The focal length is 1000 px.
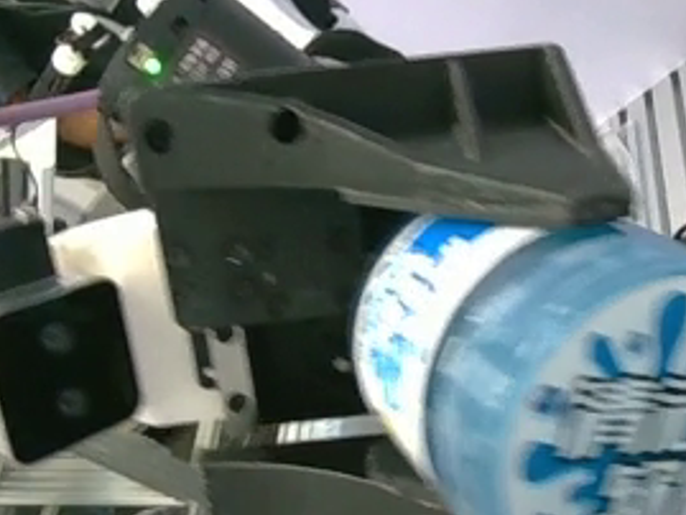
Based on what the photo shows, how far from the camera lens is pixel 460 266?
0.588 feet

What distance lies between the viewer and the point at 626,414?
0.152 metres

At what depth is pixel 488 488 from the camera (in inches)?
6.06

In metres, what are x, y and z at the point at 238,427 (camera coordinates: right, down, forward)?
(-0.028, 0.046, 0.271)

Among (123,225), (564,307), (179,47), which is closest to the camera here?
(564,307)

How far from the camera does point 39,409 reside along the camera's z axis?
0.257m

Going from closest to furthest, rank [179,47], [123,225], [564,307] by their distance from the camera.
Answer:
[564,307], [123,225], [179,47]

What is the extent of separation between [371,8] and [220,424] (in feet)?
2.212

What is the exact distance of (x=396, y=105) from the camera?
9.24 inches

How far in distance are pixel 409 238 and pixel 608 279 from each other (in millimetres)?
59

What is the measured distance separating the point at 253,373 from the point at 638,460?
0.437 ft

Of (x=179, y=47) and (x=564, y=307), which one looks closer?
(x=564, y=307)

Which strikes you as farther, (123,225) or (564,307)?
(123,225)

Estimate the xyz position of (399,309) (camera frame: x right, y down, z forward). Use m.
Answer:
(0.011, 0.010, 0.191)

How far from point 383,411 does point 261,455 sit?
6.6cm

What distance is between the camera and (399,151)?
0.662 feet

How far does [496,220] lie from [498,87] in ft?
0.198

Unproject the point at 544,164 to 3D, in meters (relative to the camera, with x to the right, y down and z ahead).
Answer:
(0.038, -0.017, 0.189)

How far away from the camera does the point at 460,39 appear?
0.902 m

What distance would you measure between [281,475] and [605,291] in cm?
12.5

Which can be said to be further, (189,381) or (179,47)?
(179,47)

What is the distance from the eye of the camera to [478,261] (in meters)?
0.176

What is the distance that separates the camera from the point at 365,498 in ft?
0.784
